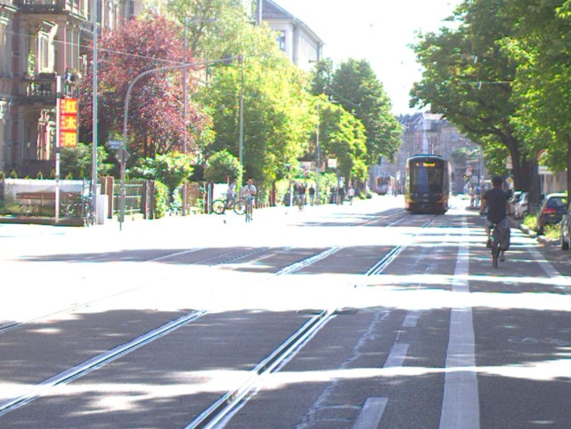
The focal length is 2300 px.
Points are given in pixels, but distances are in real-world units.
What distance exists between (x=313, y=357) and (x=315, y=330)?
330 cm

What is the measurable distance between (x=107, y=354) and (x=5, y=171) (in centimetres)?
5909

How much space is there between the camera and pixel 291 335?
21.4 m

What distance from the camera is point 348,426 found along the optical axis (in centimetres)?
1366

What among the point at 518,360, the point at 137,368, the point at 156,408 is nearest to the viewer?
the point at 156,408

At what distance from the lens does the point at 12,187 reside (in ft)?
255

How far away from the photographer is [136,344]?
64.7 feet

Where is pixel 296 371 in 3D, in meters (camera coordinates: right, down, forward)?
(0.08, 1.19, 17.57)

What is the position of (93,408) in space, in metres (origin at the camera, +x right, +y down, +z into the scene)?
(-1.22, 1.23, 14.63)

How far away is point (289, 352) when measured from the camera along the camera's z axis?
19447 millimetres

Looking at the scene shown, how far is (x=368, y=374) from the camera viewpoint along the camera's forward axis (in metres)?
17.3

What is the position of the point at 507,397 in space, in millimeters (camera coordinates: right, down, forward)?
(1547, 1263, 16016)

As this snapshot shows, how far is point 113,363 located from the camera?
1812 centimetres

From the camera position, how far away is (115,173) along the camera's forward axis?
256 ft

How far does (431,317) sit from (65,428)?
37.4 ft

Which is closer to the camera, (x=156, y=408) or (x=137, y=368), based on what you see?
(x=156, y=408)

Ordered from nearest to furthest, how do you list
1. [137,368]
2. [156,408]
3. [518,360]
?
[156,408], [137,368], [518,360]

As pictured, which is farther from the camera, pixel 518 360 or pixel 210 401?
pixel 518 360

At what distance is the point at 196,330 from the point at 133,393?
5839mm

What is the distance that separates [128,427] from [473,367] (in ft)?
17.6

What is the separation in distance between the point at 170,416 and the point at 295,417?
78 cm

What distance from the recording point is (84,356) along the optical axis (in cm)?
1874
